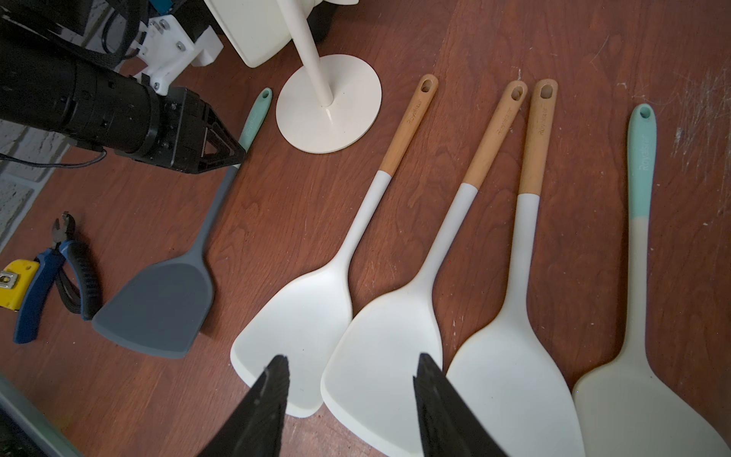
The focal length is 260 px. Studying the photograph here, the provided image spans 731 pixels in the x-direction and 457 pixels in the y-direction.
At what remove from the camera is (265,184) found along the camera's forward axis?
1.039 ft

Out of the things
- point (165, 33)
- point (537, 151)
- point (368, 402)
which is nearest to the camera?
point (368, 402)

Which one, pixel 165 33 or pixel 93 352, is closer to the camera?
pixel 165 33

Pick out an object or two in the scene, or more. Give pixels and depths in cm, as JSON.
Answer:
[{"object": "cream spatula", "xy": [379, 355], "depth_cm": 21.6}]

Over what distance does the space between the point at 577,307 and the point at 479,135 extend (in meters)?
0.180

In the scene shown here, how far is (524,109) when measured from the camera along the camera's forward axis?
0.282m

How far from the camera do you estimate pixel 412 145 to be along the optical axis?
0.966 ft

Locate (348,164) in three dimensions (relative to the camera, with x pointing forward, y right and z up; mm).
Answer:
(302, -5, 65)

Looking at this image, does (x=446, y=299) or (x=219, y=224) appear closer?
(x=446, y=299)

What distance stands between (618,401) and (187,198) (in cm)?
46.7

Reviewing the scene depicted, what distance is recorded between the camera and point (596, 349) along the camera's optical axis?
0.216m

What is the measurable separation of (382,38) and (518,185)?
0.815 feet

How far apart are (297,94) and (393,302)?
0.272 m

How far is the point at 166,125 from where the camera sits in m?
0.227

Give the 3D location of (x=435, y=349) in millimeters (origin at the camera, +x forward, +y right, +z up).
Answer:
(223, 73, -102)

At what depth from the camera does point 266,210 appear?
30.7 centimetres

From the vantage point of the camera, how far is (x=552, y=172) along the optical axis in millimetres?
259

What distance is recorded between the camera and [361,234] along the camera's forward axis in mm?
270
